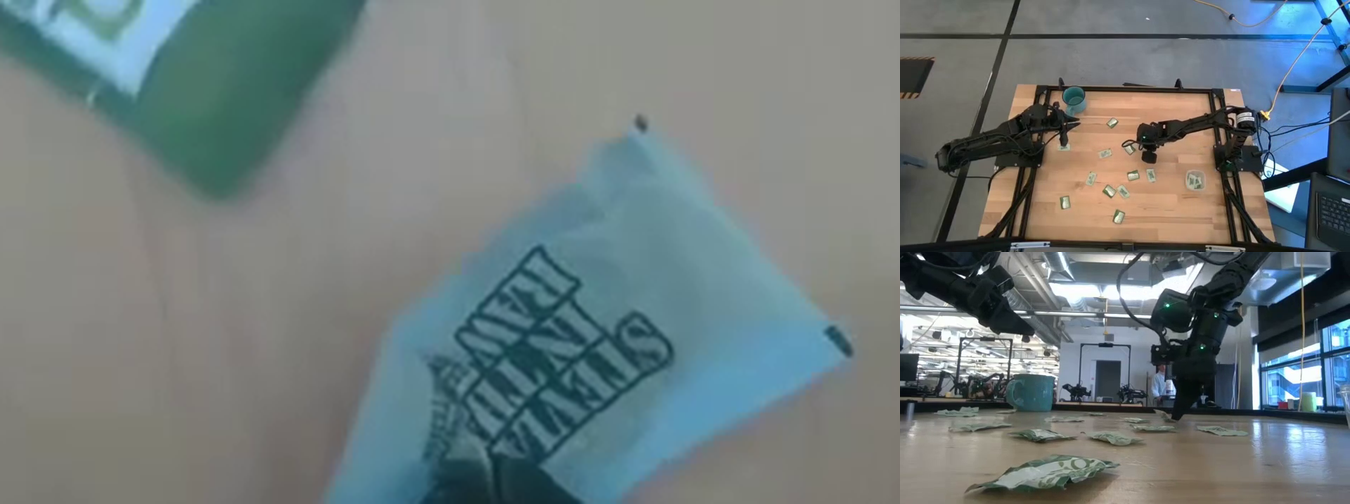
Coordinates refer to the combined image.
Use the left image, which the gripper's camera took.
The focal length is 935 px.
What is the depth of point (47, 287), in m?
0.10
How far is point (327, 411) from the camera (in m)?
0.10
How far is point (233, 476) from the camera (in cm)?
9.6
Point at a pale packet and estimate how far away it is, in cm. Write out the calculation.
Location: (594, 350)
Edges: (450, 278), (630, 494)
Size in the image = sqrt((630 - 450)**2 + (494 - 278)**2) = 281 px
True size ~ 3.1 cm
Distance = focal length * true size / size in the image = 935 * 3.1 / 281 = 10.3 cm
